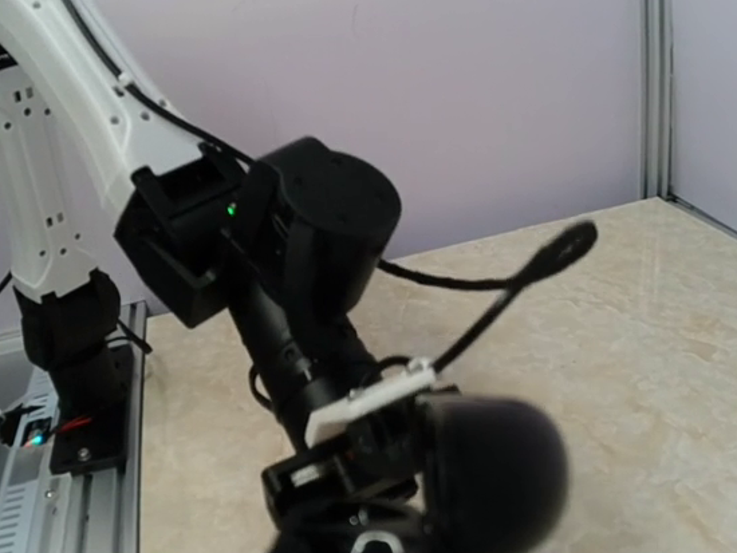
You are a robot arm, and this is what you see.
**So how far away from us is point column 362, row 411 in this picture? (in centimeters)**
23.5 cm from the camera.

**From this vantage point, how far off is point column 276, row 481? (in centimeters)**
That's 28.4 cm.

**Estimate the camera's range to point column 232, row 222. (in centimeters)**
It's 33.4 cm away.

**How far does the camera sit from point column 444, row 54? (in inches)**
The camera is 31.9 in from point column 444, row 54.

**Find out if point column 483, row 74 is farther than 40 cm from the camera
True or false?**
True.

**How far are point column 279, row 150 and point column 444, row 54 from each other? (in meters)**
Close to 0.564 m.

